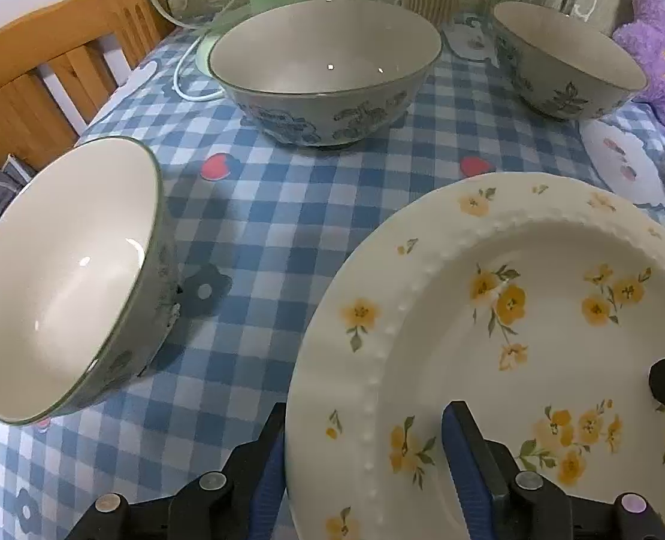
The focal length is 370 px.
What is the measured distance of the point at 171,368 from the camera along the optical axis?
16.5cm

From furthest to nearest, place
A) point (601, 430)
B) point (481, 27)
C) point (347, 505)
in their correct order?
point (481, 27) → point (601, 430) → point (347, 505)

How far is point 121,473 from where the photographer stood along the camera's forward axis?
14.0 centimetres

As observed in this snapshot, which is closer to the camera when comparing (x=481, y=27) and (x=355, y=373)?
(x=355, y=373)

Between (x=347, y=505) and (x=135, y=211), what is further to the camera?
(x=135, y=211)

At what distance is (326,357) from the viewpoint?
10.9 cm

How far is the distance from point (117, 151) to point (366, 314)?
5.12 inches

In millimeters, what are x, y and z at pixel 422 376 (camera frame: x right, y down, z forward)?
(30, 36, 118)

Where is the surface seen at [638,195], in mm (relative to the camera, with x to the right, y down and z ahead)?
(221, -64, 198)

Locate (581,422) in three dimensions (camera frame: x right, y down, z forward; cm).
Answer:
(9.9, 5.9, 11.3)

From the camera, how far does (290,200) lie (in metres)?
0.206

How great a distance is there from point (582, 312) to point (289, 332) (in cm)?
13.3

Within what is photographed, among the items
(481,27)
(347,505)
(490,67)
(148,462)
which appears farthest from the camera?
(481,27)

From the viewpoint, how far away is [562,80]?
17.6 cm

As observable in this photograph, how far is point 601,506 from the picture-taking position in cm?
5.5

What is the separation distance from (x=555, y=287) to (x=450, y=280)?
0.052 metres

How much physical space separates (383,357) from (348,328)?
14 millimetres

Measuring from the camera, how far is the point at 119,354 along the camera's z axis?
103mm

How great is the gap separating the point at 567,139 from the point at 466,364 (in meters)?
0.212

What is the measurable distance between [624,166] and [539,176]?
163 mm

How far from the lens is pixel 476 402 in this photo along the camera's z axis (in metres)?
0.121

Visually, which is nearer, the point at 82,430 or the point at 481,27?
the point at 82,430

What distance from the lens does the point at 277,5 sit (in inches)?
10.37
